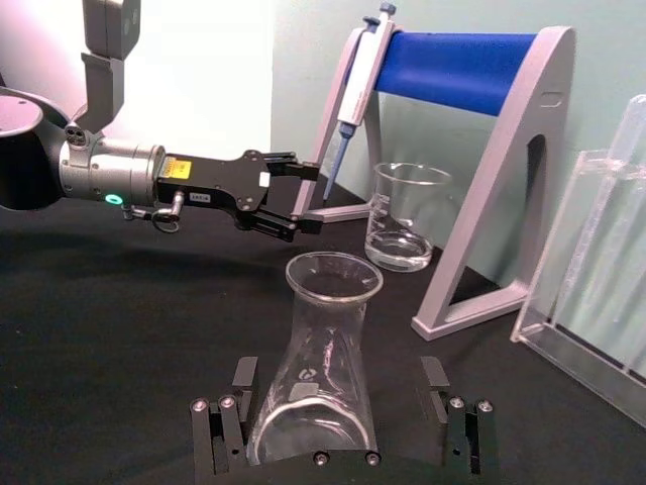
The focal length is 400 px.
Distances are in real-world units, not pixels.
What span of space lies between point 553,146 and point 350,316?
280 millimetres

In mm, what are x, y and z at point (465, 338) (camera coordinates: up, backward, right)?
(-93, -384, 141)

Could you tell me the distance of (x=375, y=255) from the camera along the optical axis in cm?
50.0

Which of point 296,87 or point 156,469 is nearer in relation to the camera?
point 156,469

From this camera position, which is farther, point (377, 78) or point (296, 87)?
point (296, 87)

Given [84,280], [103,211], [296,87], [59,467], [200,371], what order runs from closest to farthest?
[59,467] < [200,371] < [84,280] < [103,211] < [296,87]

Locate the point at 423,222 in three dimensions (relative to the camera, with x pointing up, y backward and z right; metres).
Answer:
(0.024, -0.476, 0.123)

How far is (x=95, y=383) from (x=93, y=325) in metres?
0.074

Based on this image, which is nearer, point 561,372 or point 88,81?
point 88,81

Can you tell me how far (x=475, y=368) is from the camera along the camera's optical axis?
1.142ft

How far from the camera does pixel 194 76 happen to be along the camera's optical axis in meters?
0.963

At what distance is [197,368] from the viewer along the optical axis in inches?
12.61

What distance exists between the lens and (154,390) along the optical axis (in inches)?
11.67

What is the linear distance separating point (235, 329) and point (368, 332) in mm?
126

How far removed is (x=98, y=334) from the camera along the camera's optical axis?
1.133 feet

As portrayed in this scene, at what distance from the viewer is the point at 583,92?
1.222 feet

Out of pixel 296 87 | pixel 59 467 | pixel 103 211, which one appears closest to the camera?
pixel 59 467

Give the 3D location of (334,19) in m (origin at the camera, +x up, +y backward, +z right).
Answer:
(0.411, -0.727, 0.026)

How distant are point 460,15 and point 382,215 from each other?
26.5 cm

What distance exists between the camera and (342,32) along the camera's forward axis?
71.1cm

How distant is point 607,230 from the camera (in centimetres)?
36.5

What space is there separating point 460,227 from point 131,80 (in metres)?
0.882

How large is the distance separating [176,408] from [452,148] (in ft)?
1.446
